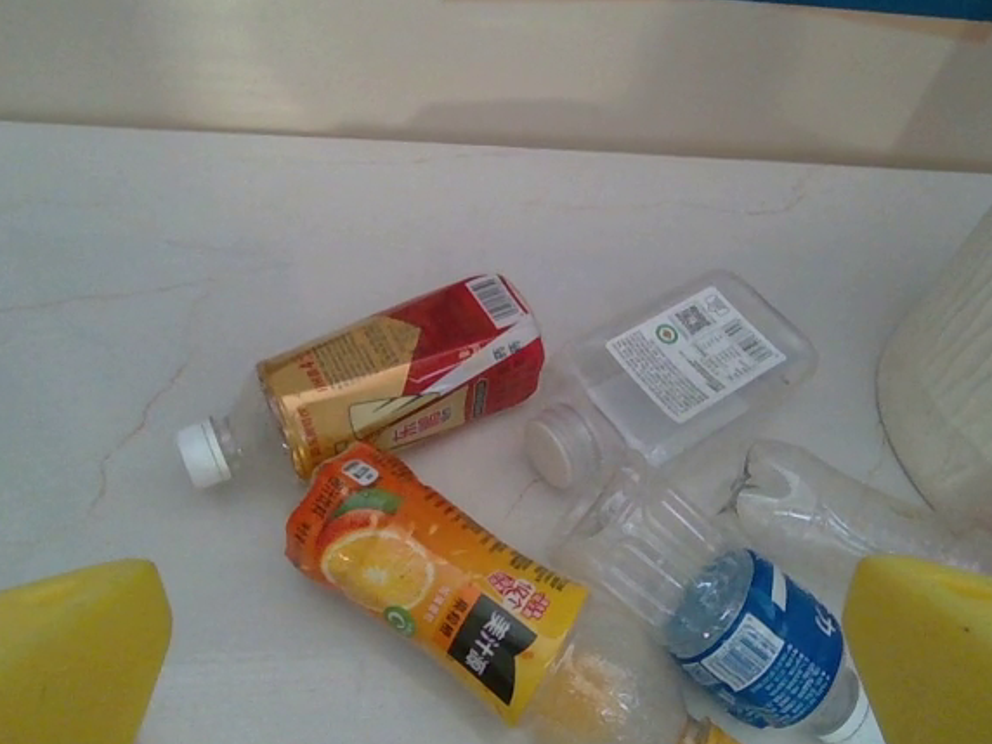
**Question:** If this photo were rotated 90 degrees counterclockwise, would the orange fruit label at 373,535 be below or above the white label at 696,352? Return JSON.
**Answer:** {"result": "below"}

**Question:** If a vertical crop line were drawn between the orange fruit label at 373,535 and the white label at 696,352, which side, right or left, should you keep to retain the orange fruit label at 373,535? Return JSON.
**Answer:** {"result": "left"}

